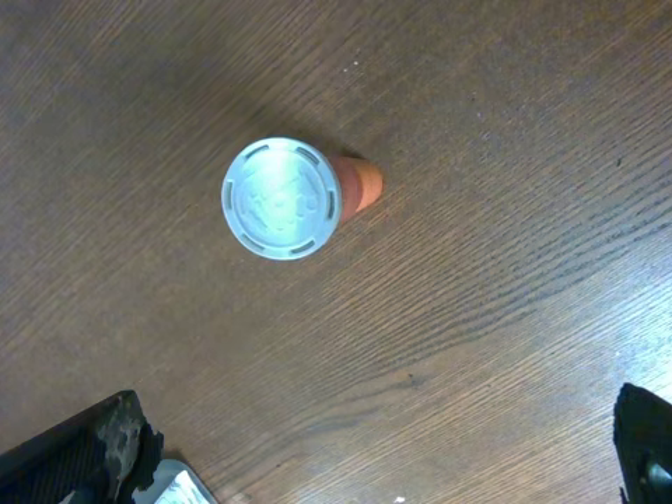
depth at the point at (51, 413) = 33.9 centimeters
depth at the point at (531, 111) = 23.4 centimeters
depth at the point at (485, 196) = 24.7 centimeters
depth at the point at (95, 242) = 30.4 centimeters
